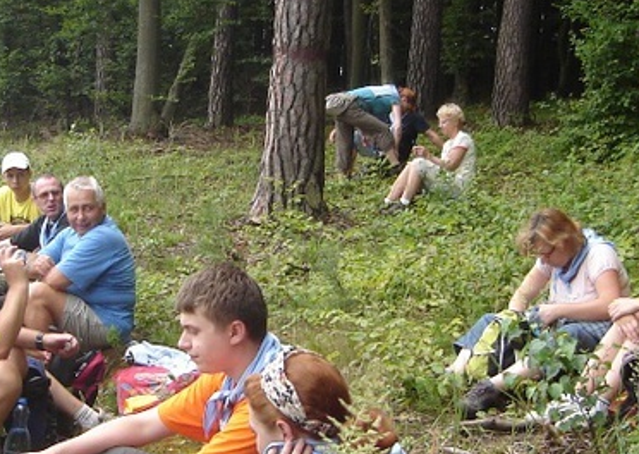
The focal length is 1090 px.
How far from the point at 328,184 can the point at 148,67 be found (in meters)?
7.00

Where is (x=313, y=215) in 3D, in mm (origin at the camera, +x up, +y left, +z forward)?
(93, 52, 9315)

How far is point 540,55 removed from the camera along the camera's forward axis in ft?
85.6

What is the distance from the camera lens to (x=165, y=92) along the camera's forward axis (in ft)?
85.4

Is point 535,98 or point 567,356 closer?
point 567,356

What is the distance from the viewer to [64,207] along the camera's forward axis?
7.19m

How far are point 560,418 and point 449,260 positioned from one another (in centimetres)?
268

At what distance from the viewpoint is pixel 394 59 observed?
1873 cm

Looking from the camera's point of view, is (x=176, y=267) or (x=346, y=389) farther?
(x=176, y=267)

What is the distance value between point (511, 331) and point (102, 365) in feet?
7.58

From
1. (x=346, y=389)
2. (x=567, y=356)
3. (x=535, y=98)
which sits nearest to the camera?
(x=346, y=389)

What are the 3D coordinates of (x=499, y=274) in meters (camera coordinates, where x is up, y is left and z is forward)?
(-0.30, -1.12, 6.82)

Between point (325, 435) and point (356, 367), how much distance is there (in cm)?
289

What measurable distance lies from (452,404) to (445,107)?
210 inches

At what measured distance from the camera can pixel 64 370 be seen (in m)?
5.92

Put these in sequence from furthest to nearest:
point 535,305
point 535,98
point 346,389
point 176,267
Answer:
point 535,98 → point 176,267 → point 535,305 → point 346,389

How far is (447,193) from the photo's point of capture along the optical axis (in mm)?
9495

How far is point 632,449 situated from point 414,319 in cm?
268

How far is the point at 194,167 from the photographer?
13.3 meters

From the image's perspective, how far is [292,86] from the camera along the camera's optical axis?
943 cm

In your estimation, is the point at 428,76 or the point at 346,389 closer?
the point at 346,389

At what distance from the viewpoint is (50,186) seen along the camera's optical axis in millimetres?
7214

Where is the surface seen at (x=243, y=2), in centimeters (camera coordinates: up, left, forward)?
(502, 172, 2488)
